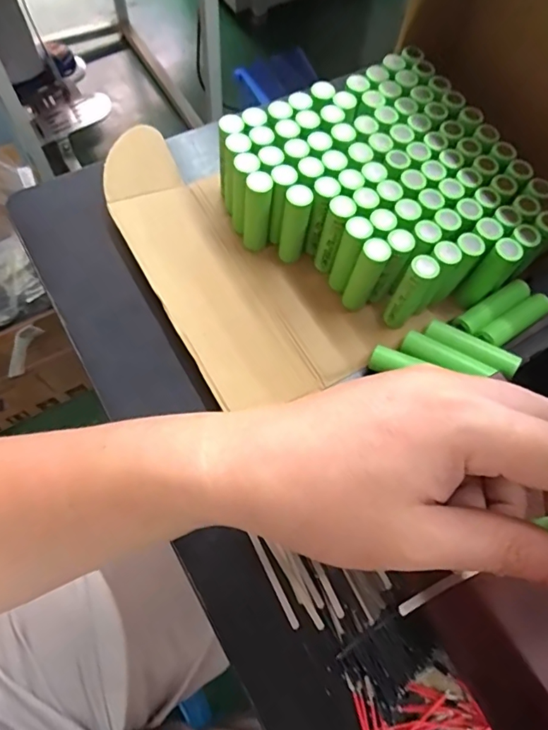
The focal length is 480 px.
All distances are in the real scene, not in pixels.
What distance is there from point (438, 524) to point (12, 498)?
6.78 inches

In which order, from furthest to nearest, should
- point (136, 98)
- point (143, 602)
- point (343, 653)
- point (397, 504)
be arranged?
point (136, 98) > point (143, 602) > point (343, 653) > point (397, 504)

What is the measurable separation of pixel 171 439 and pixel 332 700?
0.592 feet

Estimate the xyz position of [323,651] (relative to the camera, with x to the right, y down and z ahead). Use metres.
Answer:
(0.027, 0.161, 0.271)

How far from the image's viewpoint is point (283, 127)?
34.5 cm

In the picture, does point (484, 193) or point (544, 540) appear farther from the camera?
point (484, 193)

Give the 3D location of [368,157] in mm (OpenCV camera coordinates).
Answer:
(66, -145, 339)

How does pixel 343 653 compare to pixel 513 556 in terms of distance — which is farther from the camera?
pixel 343 653

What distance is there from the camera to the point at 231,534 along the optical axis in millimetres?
288

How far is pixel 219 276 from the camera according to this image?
1.200 ft

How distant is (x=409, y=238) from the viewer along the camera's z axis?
1.031ft

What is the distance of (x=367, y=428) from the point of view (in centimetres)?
17.2

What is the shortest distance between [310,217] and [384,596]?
0.819ft

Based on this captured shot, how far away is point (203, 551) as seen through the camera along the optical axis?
28.5 cm

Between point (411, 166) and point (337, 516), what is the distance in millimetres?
268

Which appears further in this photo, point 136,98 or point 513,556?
point 136,98

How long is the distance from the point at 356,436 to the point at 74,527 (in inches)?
4.90

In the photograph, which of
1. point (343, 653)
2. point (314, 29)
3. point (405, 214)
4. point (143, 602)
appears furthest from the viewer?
point (314, 29)

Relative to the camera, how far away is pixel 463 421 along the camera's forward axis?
16.4cm

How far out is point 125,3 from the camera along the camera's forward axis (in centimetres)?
145.6

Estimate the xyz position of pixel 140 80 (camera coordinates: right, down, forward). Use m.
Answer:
(-0.397, -0.848, 1.443)

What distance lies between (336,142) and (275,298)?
0.119m

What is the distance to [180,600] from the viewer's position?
1.172 feet
